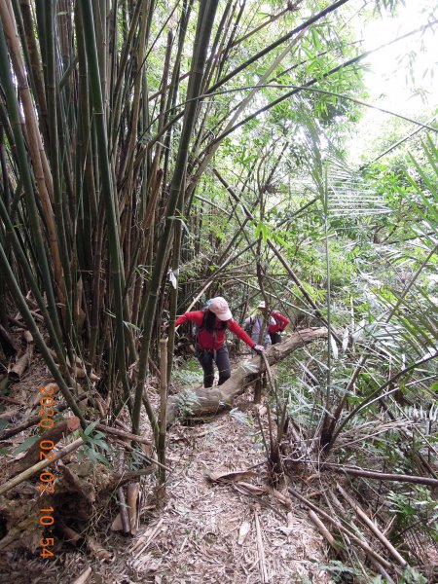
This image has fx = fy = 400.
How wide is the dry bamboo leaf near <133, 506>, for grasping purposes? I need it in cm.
11.2 cm
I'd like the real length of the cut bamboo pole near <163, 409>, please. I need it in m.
1.275 m
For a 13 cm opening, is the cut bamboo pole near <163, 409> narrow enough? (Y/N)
Y
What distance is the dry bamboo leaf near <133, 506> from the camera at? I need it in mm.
3510 mm
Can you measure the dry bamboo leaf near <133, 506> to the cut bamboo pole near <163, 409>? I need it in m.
0.933 m
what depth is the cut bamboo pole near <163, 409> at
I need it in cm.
341.2 cm
